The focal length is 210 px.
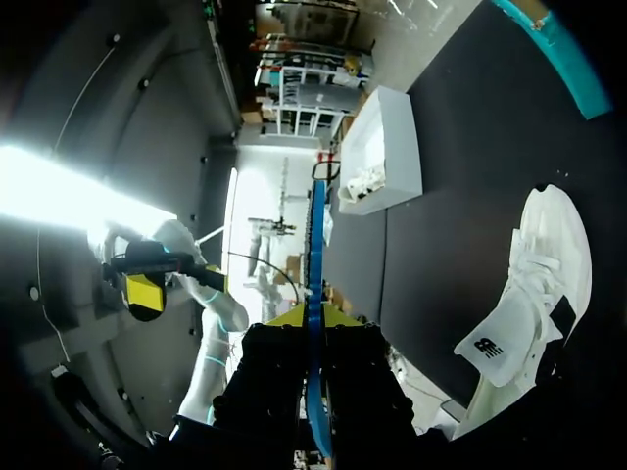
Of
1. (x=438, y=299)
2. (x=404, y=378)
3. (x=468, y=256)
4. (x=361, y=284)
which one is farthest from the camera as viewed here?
(x=404, y=378)

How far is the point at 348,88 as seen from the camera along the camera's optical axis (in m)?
2.89

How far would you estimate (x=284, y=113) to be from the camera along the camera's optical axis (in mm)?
4276

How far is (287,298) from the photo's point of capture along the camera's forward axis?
4.34m

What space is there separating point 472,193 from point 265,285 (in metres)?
1.50

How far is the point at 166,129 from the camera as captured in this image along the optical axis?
2561mm

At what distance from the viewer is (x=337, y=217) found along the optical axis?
47.98 inches

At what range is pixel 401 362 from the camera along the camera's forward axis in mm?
1452

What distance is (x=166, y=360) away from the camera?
2.56 metres

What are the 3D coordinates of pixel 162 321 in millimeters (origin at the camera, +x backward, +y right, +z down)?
(-2741, -2771, 1644)

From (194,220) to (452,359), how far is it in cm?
494.7

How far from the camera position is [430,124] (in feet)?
1.20

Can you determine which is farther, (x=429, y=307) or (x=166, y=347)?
(x=166, y=347)

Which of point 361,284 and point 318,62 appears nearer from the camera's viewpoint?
point 361,284

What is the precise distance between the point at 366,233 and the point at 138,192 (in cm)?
319.4

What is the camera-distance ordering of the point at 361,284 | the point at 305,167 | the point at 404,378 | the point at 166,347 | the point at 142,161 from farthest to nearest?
the point at 305,167 > the point at 166,347 > the point at 142,161 > the point at 404,378 > the point at 361,284

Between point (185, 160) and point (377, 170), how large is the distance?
430.3 cm

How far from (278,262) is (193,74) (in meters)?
4.39

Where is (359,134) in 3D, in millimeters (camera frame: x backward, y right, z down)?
(-691, 161, -353)

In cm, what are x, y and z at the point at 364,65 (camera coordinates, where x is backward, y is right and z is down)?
(-239.8, 77.6, -258.4)

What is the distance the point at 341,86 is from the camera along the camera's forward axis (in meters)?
2.90

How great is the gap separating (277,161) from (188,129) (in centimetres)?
230.0

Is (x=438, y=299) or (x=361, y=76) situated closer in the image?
(x=438, y=299)
